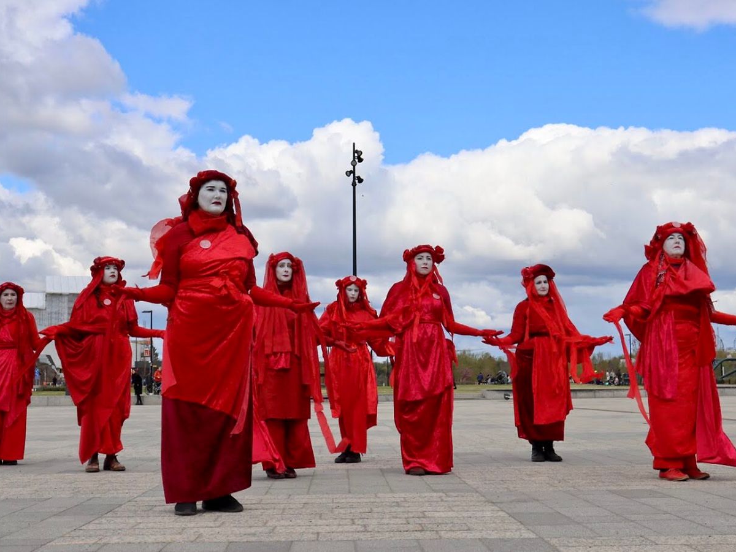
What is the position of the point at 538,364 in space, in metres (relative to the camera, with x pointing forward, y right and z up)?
(10.54, 2.02, -1.04)

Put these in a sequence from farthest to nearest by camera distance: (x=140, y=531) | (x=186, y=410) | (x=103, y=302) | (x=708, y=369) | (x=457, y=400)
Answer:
(x=457, y=400), (x=103, y=302), (x=708, y=369), (x=186, y=410), (x=140, y=531)

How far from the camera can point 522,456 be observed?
1108cm

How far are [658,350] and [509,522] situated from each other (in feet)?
11.5

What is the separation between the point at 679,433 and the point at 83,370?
6384 millimetres

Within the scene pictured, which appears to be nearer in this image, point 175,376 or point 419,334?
point 175,376

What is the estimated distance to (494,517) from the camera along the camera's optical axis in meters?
5.79

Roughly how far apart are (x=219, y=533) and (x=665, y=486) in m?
4.06

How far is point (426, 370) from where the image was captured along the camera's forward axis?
365 inches

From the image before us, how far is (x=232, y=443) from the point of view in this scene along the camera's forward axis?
6457 mm

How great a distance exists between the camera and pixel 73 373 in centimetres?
999

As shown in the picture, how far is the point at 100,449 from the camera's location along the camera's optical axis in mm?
9620

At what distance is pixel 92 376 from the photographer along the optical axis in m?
9.96

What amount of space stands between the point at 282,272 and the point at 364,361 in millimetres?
2044

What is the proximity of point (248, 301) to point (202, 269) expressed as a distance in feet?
1.45

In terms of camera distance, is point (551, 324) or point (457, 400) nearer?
point (551, 324)

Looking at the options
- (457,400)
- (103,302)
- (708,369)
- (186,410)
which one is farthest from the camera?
(457,400)

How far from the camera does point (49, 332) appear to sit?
10055 millimetres

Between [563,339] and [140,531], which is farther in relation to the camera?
[563,339]

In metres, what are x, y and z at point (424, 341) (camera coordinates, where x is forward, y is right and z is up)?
(9.38, 0.60, -0.70)

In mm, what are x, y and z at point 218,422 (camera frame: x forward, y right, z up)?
(6414, -1091, -1073)

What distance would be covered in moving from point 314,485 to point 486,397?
29872 millimetres

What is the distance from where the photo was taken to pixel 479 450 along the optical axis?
12.0 meters
